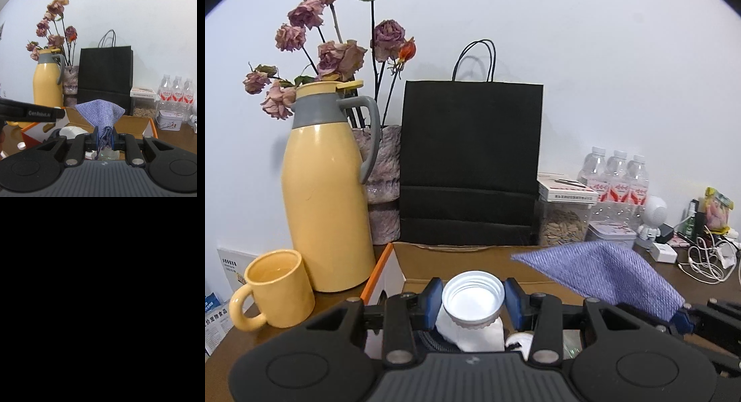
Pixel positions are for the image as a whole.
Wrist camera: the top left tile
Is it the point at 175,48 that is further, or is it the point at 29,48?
the point at 29,48

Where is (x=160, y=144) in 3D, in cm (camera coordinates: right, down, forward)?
(4.7, 3.5, 7.1)

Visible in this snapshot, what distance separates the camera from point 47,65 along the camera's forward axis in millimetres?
423

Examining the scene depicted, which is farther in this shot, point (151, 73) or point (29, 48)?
point (29, 48)

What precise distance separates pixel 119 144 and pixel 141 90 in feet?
1.19

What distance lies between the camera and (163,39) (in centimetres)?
43.4

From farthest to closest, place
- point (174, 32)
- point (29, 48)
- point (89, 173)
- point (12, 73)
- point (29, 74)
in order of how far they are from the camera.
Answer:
point (12, 73)
point (29, 74)
point (29, 48)
point (174, 32)
point (89, 173)

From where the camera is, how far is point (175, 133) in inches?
14.28

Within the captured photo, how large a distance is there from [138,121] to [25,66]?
3.380ft

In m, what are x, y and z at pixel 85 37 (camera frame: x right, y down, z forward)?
(-0.081, -0.356, 0.589)

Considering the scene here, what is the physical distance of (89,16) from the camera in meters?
0.55

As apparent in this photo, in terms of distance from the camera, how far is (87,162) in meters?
0.06

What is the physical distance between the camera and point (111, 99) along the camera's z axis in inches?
19.27

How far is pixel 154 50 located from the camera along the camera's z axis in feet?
1.54

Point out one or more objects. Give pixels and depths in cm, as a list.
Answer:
- tin (169, 121): 38.3 cm
- purple woven pouch (100, 112): 14.7 cm
- seed jar (143, 106): 43.4 cm
- small cap (21, 146): 25.8 cm

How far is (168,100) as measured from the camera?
0.44m

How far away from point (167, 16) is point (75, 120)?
2.228 ft

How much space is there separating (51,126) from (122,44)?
49.6 cm
